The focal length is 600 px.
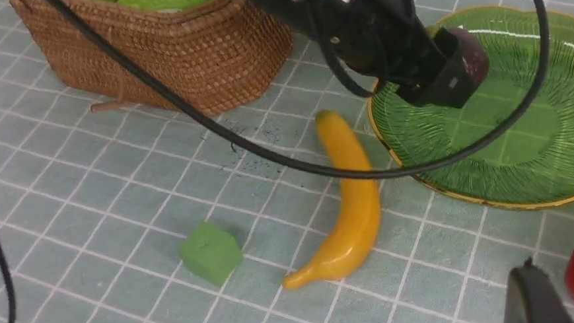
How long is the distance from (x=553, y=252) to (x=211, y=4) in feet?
1.198

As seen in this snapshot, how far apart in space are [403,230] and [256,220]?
0.440ft

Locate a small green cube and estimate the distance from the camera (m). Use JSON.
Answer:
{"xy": [211, 251], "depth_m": 0.504}

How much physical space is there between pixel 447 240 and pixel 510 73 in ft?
0.680

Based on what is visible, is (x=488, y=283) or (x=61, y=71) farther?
(x=61, y=71)

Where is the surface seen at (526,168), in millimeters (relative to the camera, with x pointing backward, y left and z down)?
(-529, -217, 6)

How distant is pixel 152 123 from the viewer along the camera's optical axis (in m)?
0.655

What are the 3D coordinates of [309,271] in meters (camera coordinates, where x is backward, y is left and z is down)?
(-0.487, -0.018, 0.089)

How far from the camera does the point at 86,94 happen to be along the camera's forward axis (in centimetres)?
70.4

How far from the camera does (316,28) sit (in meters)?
0.376

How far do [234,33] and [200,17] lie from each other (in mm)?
42

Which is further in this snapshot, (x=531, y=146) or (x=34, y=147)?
(x=34, y=147)

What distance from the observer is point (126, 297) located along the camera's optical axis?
530mm

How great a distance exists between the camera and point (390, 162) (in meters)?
0.562

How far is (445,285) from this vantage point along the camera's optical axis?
1.564ft

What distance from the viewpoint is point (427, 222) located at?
1.690 feet

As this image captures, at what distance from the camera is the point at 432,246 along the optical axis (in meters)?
0.500
